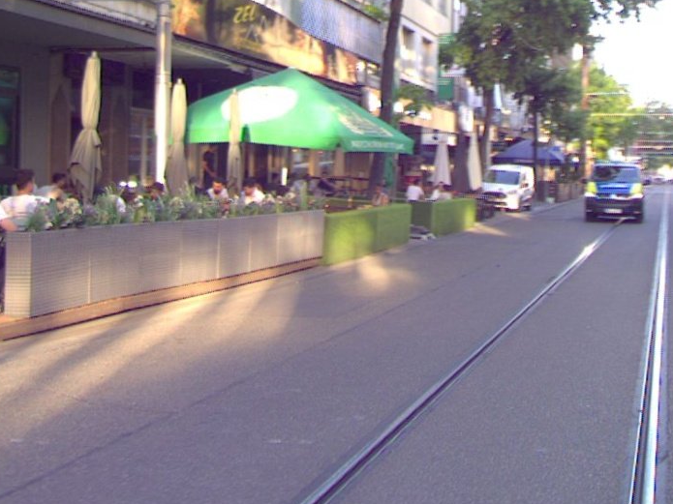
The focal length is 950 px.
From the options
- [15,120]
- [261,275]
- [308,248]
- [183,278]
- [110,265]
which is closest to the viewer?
[110,265]

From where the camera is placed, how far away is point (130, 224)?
10.5m

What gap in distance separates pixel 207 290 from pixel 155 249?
941 mm

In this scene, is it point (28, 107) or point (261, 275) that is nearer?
point (261, 275)

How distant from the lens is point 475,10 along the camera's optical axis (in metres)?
33.1

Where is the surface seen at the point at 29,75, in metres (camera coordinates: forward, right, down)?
(17.11, -5.50, -3.06)

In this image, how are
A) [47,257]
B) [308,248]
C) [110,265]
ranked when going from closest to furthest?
[47,257], [110,265], [308,248]

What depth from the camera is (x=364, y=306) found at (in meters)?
10.3

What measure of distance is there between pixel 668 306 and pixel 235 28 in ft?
39.5

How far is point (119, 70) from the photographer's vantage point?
19.7 metres

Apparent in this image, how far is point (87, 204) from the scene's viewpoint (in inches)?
391

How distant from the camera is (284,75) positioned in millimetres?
18044

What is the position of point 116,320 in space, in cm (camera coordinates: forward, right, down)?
(949, -214, 63)

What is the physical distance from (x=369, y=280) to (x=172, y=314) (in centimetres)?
339

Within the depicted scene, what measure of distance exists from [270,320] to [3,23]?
9.08 meters

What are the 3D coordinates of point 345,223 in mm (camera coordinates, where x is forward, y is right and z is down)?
(17205, 163, -507)

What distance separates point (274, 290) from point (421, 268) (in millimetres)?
3108

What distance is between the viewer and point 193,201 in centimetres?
1203

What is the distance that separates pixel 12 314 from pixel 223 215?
4.15 m

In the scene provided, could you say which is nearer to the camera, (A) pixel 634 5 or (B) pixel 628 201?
(B) pixel 628 201

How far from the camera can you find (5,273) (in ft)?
29.3

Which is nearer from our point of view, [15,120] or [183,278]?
[183,278]

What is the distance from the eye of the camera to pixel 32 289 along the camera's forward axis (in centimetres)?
899
